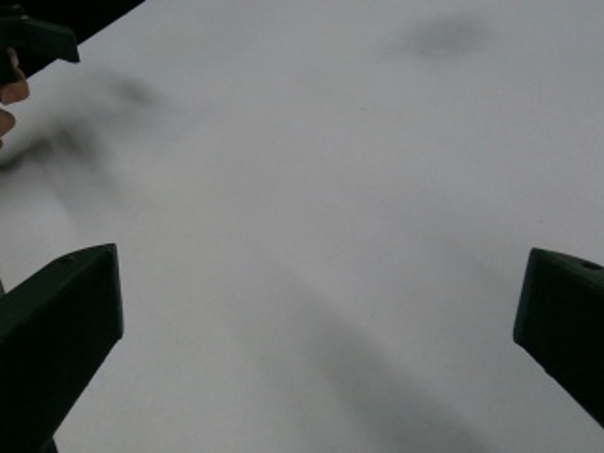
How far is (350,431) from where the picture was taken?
16.5 cm

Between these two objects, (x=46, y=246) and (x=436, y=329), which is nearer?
(x=436, y=329)

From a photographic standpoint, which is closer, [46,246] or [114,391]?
[114,391]

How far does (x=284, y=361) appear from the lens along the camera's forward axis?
0.620 ft

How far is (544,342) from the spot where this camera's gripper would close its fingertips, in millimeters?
57

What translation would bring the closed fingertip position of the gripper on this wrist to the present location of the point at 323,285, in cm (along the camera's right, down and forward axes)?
(0.9, 2.3, 9.4)

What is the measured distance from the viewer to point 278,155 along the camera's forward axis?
0.892 feet

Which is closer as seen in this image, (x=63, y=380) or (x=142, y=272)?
(x=63, y=380)

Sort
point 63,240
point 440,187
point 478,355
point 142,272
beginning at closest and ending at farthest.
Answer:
point 478,355
point 440,187
point 142,272
point 63,240

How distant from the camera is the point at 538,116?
0.757ft

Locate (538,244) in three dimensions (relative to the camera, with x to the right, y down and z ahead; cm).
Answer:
(10.5, 0.8, 18.9)

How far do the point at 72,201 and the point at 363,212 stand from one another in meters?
0.23

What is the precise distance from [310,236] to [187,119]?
171mm

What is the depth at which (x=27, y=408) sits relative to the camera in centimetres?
5.9

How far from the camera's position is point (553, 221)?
0.632 feet

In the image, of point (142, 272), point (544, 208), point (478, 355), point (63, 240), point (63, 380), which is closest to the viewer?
point (63, 380)

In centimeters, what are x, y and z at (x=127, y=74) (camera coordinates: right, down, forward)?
(-18.2, -15.9, 41.5)

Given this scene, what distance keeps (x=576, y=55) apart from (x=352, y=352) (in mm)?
218

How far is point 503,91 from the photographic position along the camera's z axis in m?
0.25

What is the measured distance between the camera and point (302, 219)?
0.770 ft

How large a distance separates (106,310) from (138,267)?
178 mm

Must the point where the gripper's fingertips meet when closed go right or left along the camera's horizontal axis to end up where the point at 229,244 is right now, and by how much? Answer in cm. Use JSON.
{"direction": "left", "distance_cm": 4.4}

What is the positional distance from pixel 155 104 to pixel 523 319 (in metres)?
0.35

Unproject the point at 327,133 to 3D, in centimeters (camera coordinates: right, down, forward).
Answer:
(1.6, -6.1, 27.1)

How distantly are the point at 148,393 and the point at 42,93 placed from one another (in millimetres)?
417

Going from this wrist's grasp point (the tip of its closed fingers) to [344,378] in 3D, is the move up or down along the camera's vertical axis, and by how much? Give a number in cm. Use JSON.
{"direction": "down", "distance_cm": 5.9}

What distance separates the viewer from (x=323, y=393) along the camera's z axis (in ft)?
0.58
